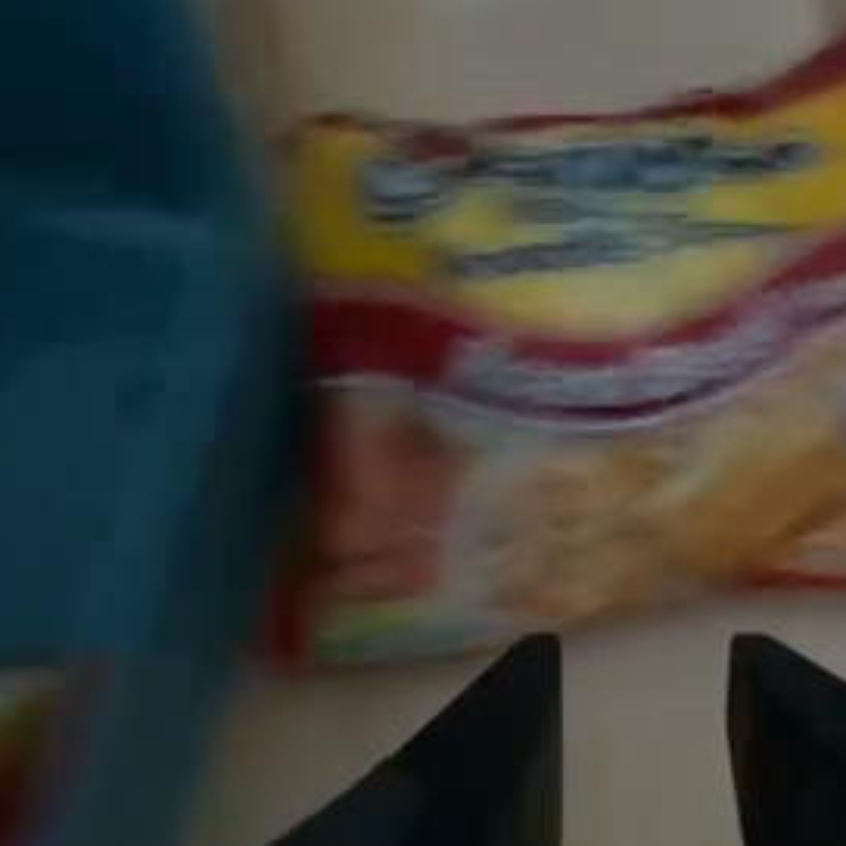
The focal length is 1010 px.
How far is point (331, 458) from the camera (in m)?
0.207
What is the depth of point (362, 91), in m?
0.236
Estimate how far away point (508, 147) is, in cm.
22.0
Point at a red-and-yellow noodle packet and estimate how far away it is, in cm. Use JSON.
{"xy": [611, 349], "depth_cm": 21.0}
